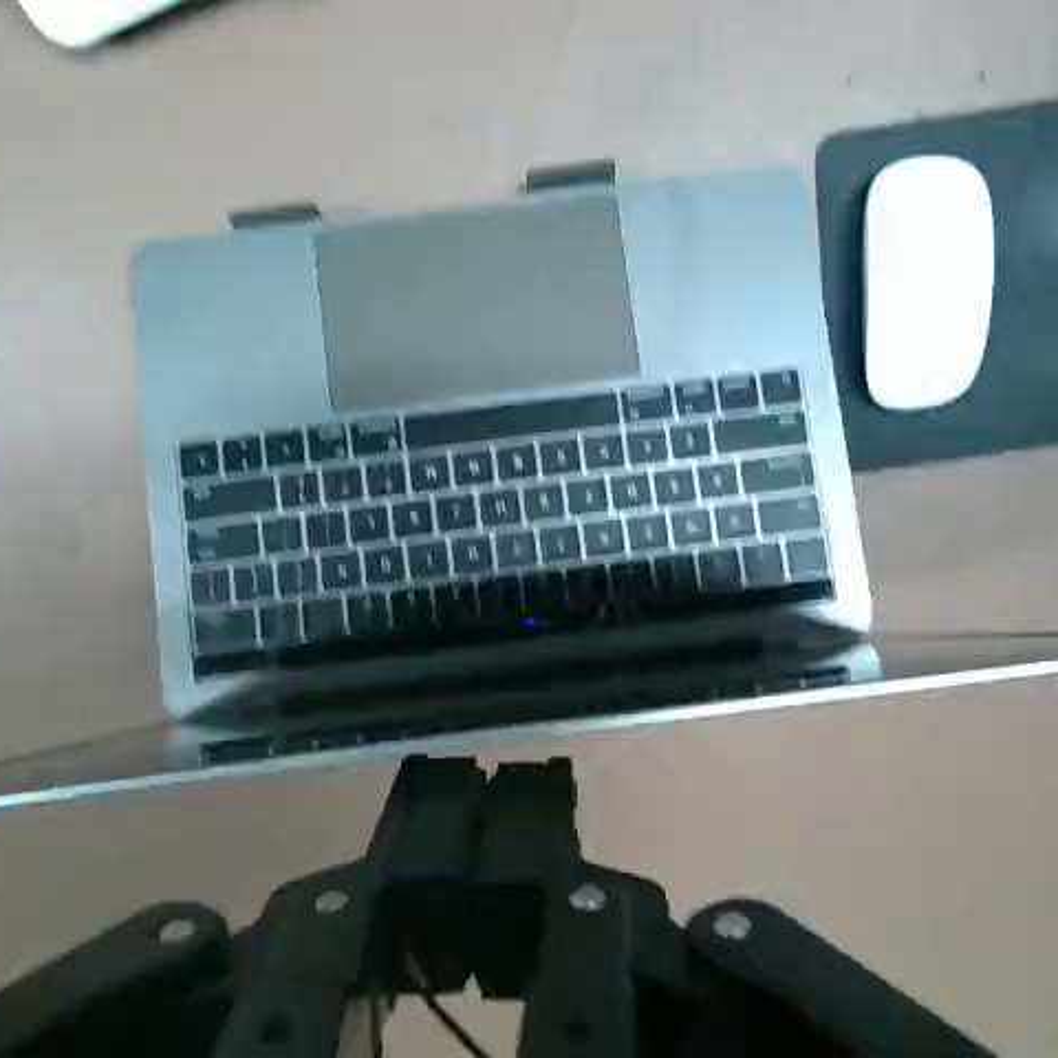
Question: Estimate the white mouse at pixel (926, 241)'s real width, not how big it looks in the image. Measure in cm.
Answer: My estimate is 5.9 centimetres.

Question: dist the laptop at pixel (521, 435) to the white mouse at pixel (926, 241)? Measure in cm.
Answer: My estimate is 20.3 centimetres.

Question: What's the end-to-end length of the white mouse at pixel (926, 241)? Measure in cm.
Answer: My estimate is 11.2 centimetres.

Question: Where along the depth axis is the laptop at pixel (521, 435), counting from the camera? Measure in cm.
Answer: 36.8 centimetres, roughly.

